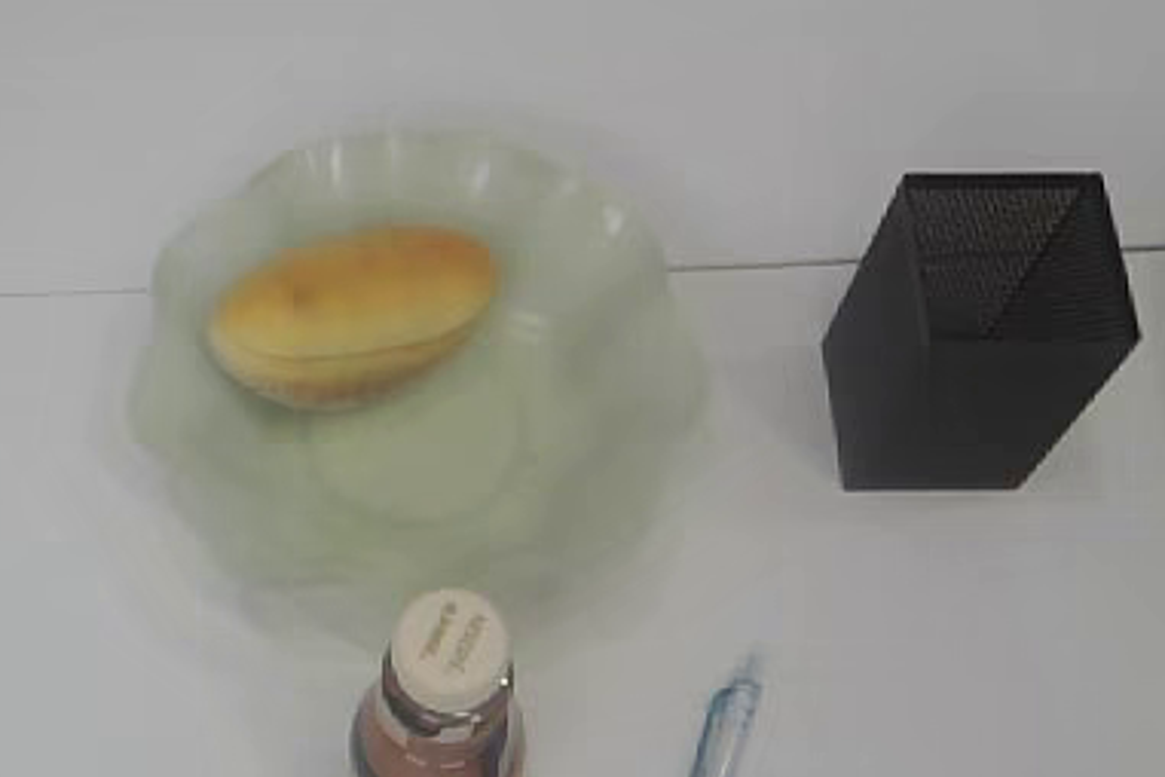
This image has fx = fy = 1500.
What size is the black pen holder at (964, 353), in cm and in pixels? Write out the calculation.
Physical size ≈ 12.3 cm
Edges: (981, 175), (981, 487)
Size in the image = 487 - 175 = 312 px
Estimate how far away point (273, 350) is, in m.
0.559
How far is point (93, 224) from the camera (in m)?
0.658
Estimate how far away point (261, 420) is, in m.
0.601
